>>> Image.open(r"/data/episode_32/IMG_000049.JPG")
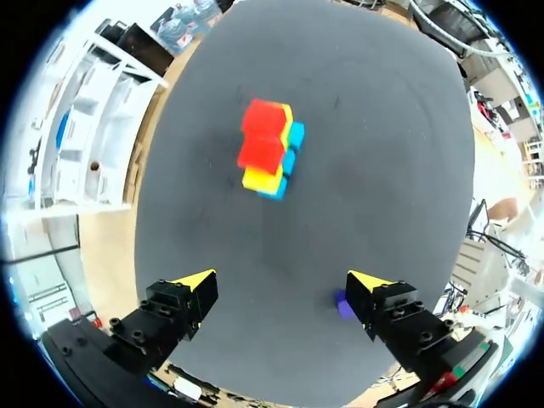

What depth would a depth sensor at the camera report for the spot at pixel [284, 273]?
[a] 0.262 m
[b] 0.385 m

[a]

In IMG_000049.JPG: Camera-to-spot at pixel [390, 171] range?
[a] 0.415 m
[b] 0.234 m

[b]

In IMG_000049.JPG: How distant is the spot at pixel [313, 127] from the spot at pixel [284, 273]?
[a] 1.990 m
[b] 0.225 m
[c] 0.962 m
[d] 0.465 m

[b]

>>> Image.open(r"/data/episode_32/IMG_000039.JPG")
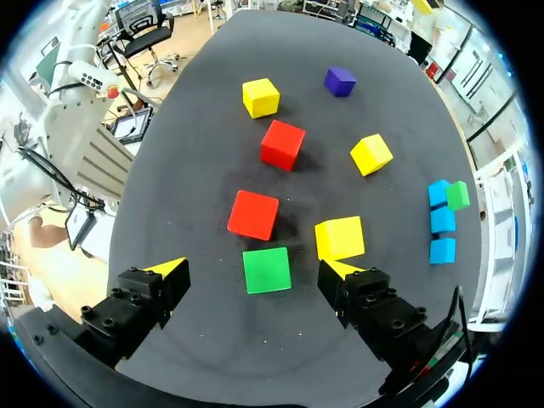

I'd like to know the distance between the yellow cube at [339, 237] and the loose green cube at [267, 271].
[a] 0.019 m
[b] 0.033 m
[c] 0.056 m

[c]

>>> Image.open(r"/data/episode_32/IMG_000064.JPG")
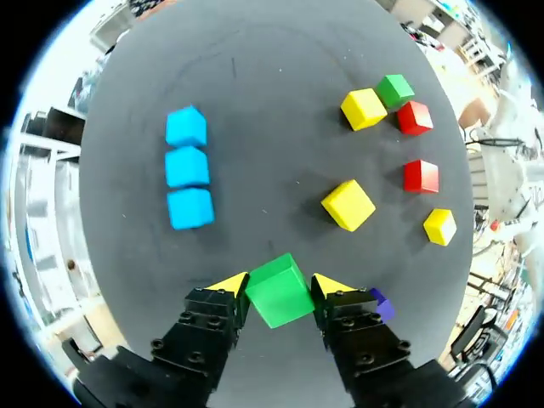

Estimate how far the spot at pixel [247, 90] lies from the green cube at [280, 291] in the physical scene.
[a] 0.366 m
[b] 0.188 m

[b]

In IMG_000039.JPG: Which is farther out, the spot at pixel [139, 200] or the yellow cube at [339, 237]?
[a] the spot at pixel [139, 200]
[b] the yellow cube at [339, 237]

[a]

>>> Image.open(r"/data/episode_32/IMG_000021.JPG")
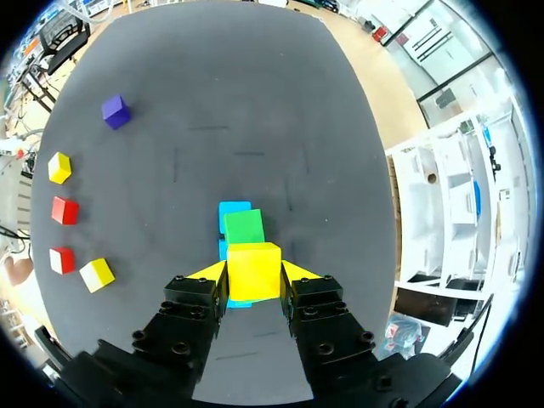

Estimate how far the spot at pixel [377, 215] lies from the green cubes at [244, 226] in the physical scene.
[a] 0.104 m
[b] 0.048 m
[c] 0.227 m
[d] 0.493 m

[c]

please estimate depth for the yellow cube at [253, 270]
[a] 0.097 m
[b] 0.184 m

[a]

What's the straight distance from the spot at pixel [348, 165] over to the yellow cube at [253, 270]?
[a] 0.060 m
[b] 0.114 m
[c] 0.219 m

[c]

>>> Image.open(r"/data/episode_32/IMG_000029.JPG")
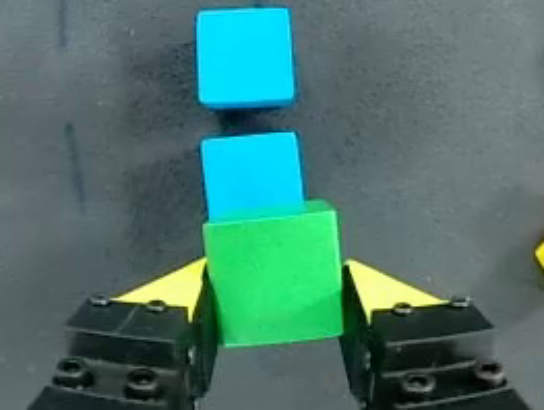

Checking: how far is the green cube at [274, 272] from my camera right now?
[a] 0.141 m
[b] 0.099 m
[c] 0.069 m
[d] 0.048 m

[b]

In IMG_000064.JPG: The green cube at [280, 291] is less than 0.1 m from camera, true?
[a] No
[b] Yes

[b]

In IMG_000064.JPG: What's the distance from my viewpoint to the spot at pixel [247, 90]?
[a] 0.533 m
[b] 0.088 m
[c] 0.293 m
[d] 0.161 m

[d]

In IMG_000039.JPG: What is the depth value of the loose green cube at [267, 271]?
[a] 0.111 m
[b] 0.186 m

[a]

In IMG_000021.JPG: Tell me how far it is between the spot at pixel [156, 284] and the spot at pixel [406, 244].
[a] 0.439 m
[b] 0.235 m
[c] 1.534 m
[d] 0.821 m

[c]

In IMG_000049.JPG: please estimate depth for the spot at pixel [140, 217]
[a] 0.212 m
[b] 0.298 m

[b]

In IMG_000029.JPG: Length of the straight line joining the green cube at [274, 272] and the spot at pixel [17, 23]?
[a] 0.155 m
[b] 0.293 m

[a]

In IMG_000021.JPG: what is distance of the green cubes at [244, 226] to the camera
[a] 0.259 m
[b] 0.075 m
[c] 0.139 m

[c]

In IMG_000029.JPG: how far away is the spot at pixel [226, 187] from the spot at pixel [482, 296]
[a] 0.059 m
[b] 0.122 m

[b]

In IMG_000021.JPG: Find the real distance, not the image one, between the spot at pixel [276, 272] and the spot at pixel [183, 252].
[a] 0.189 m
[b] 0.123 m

[b]

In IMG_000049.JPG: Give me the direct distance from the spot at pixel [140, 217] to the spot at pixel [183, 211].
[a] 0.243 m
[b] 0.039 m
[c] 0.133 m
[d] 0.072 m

[c]

